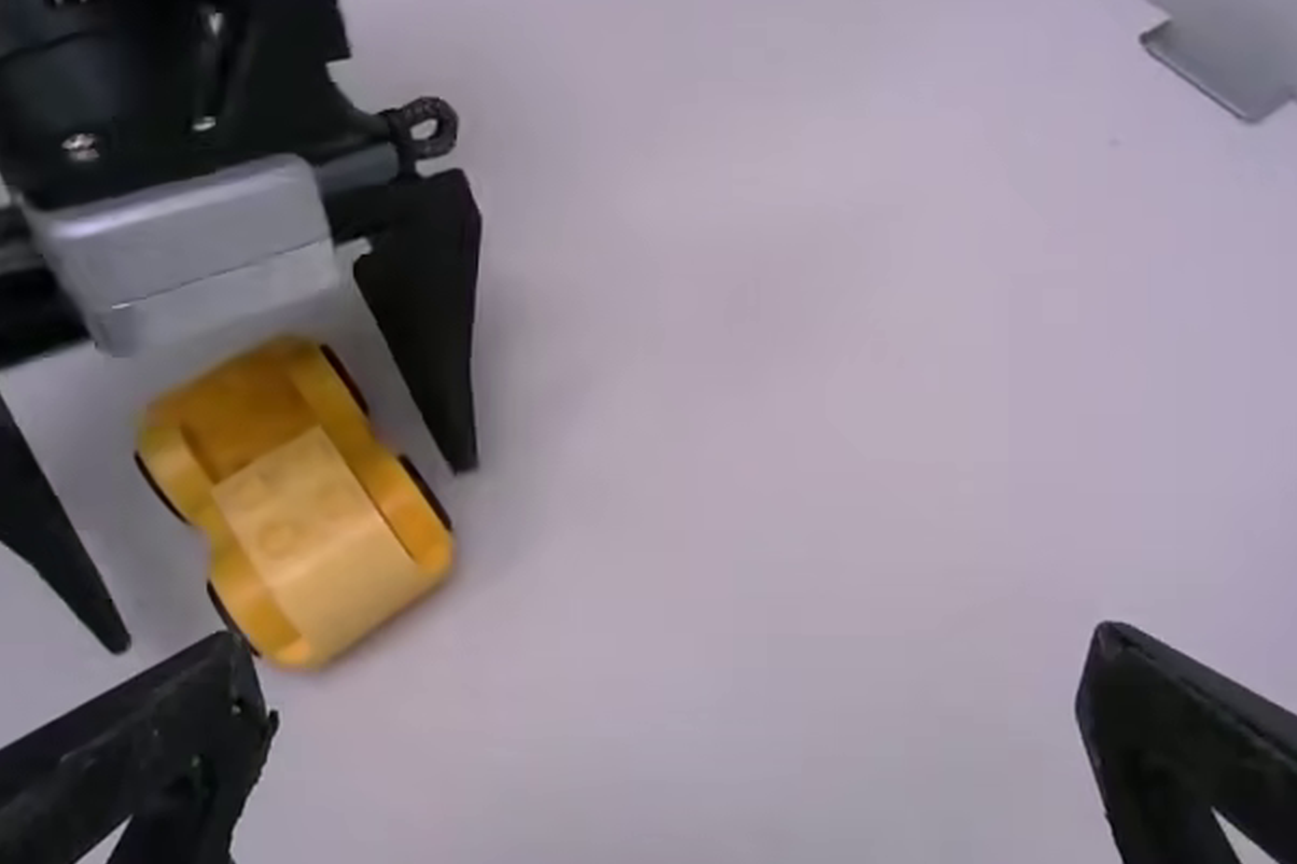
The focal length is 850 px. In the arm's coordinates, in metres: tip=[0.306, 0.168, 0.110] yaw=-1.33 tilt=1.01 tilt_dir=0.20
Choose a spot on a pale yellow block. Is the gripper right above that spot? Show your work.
Pale yellow block: pixel (330, 541)
Going straight down, the gripper lands at: (643, 797)
Error right in the picture ≈ -0.079 m
Error up in the picture ≈ 0.054 m
Picture right, in the arm's axes = (cos(yaw), sin(yaw)) = (cos(-1.33), sin(-1.33)) = (0.238, -0.971)
Picture up, in the arm's axes = (-sin(yaw), cos(yaw)) = (0.971, 0.238)
Move = error right * picture right + error up * picture up = -0.079 * (0.238, -0.971) + 0.054 * (0.971, 0.238) = (0.034, 0.090) m
Target = tip + move = (0.306, 0.168) + (0.034, 0.090) = (0.340, 0.258) m
Distance to move = sqrt(0.034^2 + 0.090^2) = 0.096 m
Lined up (within 0.02 m)? 0.096 >= 0.02, so no
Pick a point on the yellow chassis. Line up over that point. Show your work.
Yellow chassis: pixel (222, 421)
Going straight down, the gripper lands at: (643, 797)
Error right in the picture ≈ -0.120 m
Error up in the picture ≈ 0.092 m
Picture right, in the arm's axes = (cos(yaw), sin(yaw)) = (cos(-1.33), sin(-1.33)) = (0.238, -0.971)
Picture up, in the arm's axes = (-sin(yaw), cos(yaw)) = (0.971, 0.238)
Move = error right * picture right + error up * picture up = -0.120 * (0.238, -0.971) + 0.092 * (0.971, 0.238) = (0.061, 0.138) m
Target = tip + move = (0.306, 0.168) + (0.061, 0.138) = (0.367, 0.306) m
Distance to move = sqrt(0.061^2 + 0.138^2) = 0.151 m
Already lined up (within 0.02 m)? 0.151 >= 0.02, so no
